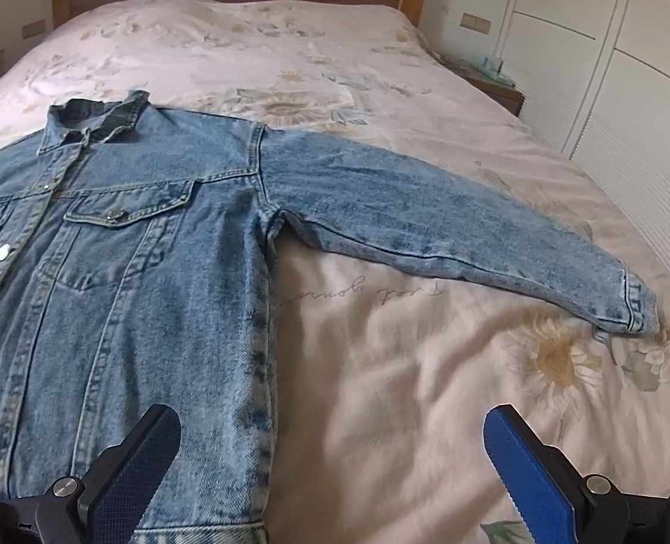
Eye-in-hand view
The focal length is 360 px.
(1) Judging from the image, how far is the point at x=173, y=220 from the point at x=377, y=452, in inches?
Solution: roughly 9.0 inches
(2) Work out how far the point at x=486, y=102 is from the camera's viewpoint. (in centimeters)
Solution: roughly 69.1 centimeters
